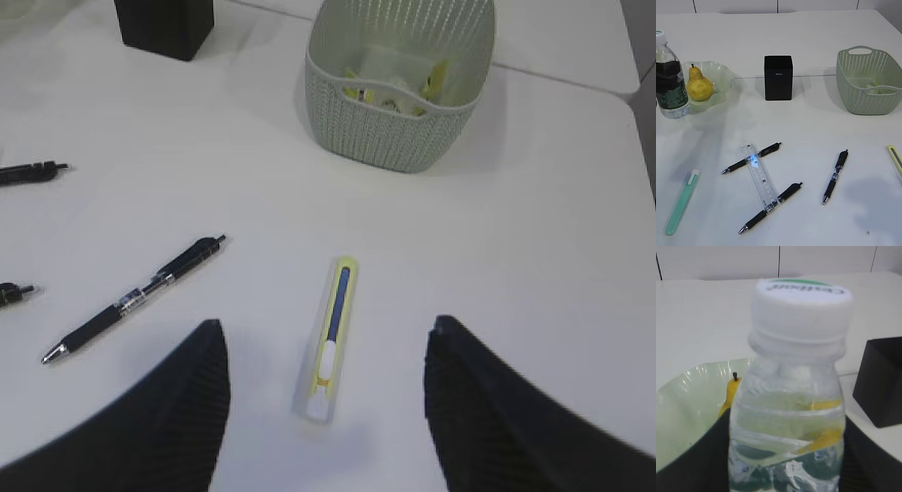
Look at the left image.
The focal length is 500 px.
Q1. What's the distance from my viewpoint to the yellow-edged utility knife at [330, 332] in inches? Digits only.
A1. 14.0

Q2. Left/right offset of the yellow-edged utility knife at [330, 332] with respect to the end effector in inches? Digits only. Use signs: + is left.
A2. -0.3

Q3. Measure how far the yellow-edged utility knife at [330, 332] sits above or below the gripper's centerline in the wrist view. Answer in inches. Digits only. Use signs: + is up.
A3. -5.6

